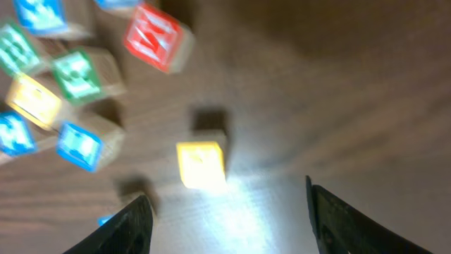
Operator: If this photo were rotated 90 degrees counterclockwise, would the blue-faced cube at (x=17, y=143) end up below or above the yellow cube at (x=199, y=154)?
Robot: below
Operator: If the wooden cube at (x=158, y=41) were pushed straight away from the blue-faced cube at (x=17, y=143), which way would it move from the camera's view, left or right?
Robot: right
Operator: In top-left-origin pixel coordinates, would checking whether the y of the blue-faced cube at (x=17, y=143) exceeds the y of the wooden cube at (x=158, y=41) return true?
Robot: yes
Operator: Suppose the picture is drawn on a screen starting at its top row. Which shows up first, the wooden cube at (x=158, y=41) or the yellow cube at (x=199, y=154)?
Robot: the wooden cube
